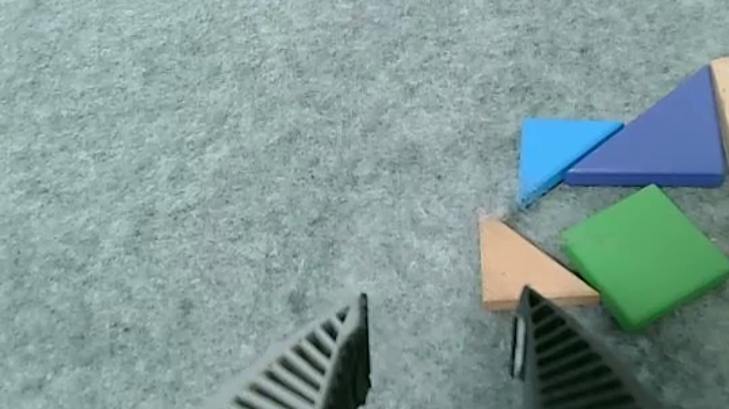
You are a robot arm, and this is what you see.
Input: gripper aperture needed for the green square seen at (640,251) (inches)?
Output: 1.3
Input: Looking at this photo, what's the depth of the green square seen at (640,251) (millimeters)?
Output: 171
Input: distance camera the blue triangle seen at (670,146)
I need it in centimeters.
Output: 19.3
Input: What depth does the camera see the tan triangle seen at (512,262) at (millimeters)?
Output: 179
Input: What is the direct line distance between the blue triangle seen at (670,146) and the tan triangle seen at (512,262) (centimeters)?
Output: 6.3
